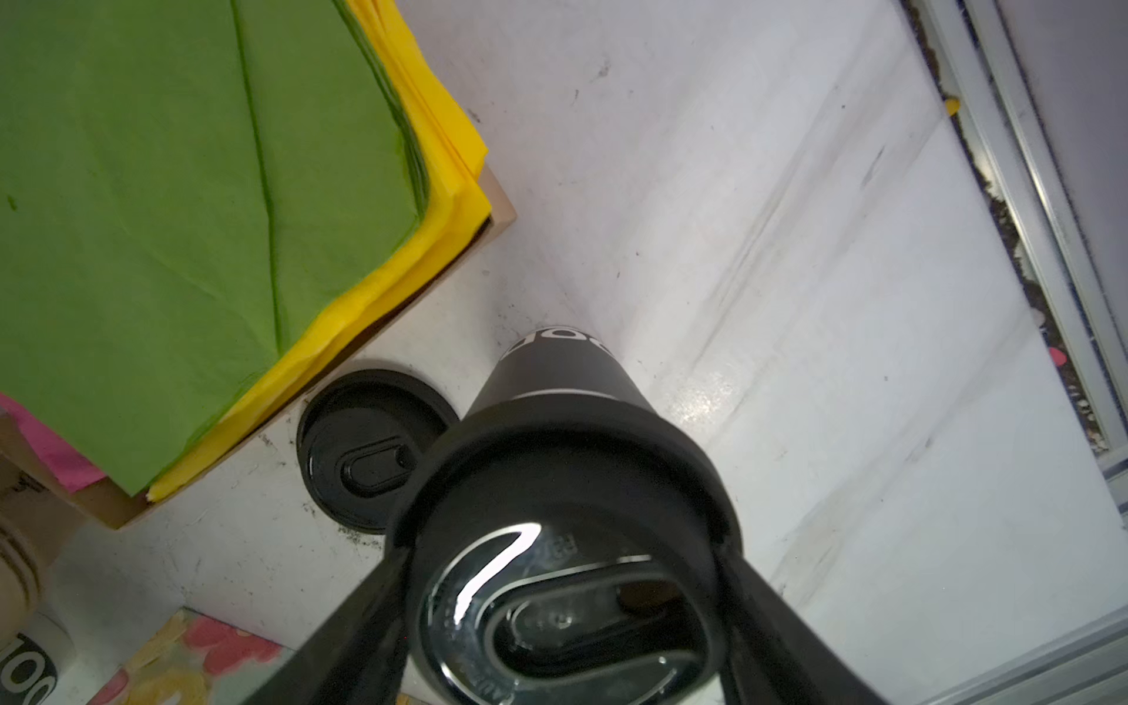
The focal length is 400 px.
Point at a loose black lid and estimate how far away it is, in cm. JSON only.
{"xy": [367, 452], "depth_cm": 19.9}
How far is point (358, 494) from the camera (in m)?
0.20
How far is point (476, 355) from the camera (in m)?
0.20
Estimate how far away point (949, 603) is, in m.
0.24
